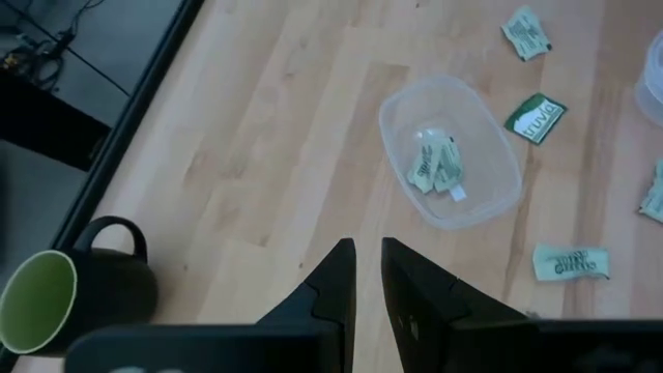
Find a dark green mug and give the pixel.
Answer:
(73,295)

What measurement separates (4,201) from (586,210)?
2373 millimetres

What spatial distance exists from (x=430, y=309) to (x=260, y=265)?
0.314 m

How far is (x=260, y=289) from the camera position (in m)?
0.350

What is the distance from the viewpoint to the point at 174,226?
40.0 cm

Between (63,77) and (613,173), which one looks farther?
(63,77)

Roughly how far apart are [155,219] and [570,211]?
44.8cm

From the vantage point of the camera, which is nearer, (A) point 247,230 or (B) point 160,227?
(A) point 247,230

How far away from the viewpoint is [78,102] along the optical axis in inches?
68.94

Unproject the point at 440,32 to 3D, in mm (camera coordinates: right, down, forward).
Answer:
(128, -189, 400)

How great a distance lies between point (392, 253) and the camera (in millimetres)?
93

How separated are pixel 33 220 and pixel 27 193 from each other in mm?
174

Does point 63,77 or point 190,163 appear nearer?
point 190,163

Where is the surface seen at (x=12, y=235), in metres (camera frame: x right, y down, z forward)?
(-1.558, 0.222, 1.611)

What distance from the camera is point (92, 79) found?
70.31 inches

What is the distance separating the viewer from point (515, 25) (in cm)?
37.4

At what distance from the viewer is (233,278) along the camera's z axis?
0.361 m

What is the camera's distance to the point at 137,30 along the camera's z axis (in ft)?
6.006
